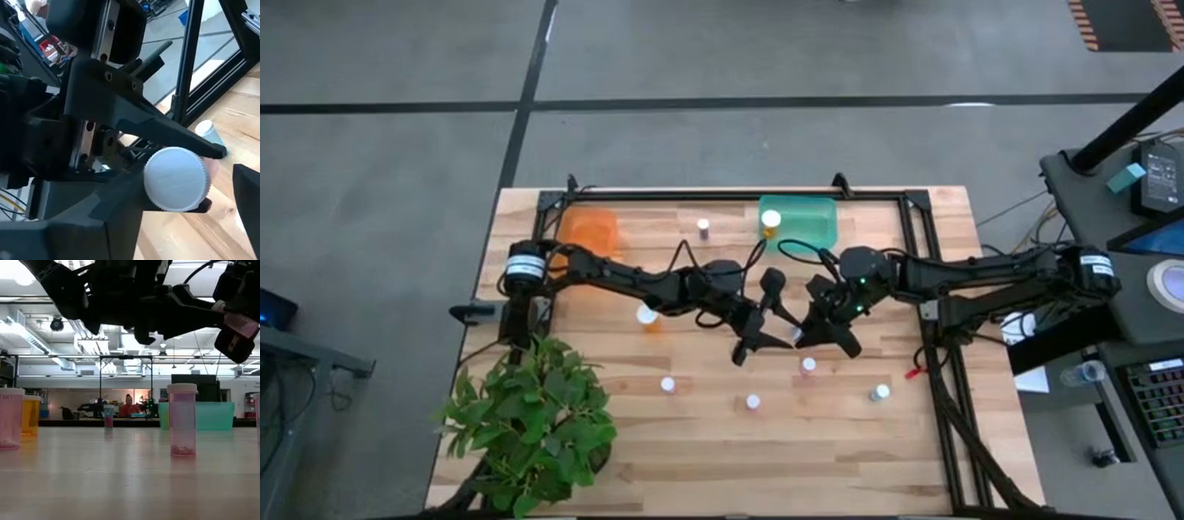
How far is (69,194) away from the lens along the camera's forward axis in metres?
0.122

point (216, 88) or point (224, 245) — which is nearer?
point (224, 245)

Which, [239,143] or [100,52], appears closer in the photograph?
[100,52]

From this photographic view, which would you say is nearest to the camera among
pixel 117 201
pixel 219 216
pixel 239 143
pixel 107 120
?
pixel 117 201

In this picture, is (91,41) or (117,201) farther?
(91,41)

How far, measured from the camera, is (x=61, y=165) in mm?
140

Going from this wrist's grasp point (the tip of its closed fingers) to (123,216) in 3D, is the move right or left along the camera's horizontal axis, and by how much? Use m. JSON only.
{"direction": "left", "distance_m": 0.030}

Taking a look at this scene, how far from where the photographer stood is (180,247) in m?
0.271

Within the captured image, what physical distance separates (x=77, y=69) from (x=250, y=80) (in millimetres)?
411

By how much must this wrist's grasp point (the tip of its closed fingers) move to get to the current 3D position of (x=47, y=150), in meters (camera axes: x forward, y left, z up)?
(0.025, 0.071, 0.009)

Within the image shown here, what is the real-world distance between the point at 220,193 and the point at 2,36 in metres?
0.285

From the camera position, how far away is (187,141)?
0.344 feet

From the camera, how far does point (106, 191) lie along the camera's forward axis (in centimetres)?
7.7

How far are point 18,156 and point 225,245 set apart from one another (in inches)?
8.72

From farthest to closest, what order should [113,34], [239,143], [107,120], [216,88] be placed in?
[216,88] > [239,143] > [113,34] > [107,120]

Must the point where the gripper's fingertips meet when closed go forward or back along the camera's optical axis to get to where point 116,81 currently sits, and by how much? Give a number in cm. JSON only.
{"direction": "forward", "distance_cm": 2.6}

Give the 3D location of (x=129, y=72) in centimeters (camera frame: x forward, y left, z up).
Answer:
(74.7, 0.1, 18.3)

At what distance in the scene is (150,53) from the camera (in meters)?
0.798

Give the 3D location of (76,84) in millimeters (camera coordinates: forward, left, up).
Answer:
(115, 24, 21)

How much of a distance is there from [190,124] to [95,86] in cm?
35.4

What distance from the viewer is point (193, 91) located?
1.588ft

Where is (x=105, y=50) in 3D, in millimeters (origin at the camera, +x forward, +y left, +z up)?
(140, 14, 46)

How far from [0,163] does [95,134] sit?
52 mm

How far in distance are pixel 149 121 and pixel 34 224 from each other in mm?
79

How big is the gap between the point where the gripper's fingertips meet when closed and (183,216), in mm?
222

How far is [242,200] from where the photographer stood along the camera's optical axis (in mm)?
87

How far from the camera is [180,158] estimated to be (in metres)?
0.088
